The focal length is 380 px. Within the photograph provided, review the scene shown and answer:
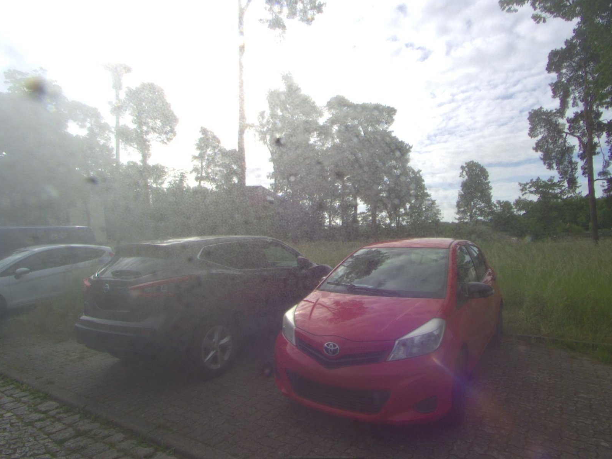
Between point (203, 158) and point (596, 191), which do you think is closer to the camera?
point (596, 191)

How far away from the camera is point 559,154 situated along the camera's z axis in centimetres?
3972

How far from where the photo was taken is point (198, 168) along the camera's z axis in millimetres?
70673

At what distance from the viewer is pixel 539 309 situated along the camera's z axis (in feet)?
19.0

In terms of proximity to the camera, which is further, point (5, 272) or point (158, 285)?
point (5, 272)

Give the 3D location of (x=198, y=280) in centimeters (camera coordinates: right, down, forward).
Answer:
(-117, 54, 414)

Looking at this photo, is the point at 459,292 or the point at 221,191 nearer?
the point at 459,292

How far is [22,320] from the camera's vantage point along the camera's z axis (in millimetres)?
7522

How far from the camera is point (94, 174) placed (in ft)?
228

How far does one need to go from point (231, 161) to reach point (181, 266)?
6633cm

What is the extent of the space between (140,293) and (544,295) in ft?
20.9

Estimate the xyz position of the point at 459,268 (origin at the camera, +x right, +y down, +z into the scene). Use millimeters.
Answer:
(1532, 374, 3680)

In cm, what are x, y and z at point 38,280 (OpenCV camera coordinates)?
(-590, 110, 856)

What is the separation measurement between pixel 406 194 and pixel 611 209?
21.3 m

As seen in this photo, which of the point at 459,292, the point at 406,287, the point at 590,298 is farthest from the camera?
the point at 590,298

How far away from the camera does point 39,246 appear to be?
9076 mm

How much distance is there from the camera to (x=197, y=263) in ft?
14.1

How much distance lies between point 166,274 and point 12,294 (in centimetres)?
640

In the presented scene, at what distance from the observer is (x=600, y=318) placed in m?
5.32

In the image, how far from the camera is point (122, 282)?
13.4 ft

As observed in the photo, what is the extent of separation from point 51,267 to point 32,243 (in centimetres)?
73

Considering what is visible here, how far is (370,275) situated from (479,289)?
70.1 inches

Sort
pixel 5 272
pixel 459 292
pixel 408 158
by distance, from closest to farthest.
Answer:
1. pixel 459 292
2. pixel 5 272
3. pixel 408 158
